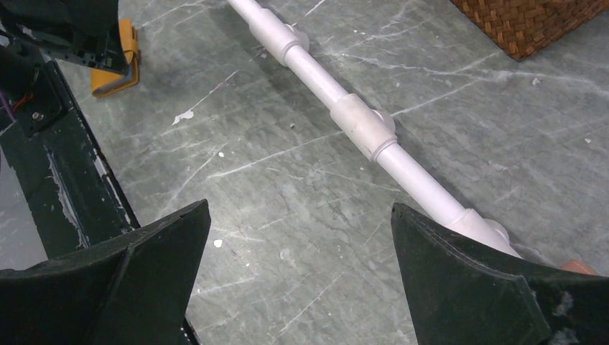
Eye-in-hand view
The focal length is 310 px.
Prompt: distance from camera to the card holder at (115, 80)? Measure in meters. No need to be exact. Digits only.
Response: 0.43

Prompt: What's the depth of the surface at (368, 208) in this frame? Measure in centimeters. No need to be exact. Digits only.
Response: 33

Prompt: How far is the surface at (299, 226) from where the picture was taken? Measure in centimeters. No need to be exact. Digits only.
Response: 34

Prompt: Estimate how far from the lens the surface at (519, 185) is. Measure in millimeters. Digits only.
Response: 303

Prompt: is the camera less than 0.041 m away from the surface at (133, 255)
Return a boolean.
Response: False

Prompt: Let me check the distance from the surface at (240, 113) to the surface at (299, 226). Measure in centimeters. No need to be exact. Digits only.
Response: 16

